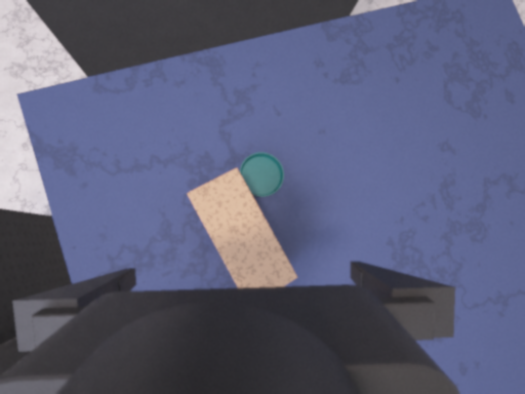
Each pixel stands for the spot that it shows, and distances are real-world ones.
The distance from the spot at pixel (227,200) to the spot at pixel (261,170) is 3.9 inches.
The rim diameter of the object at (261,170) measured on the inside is 2.1 inches.
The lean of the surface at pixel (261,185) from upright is 90 degrees.
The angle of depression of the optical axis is 78 degrees.
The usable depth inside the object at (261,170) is 0.4 inches.
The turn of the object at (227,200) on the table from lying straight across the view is 61 degrees.
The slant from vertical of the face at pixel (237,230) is 90 degrees.
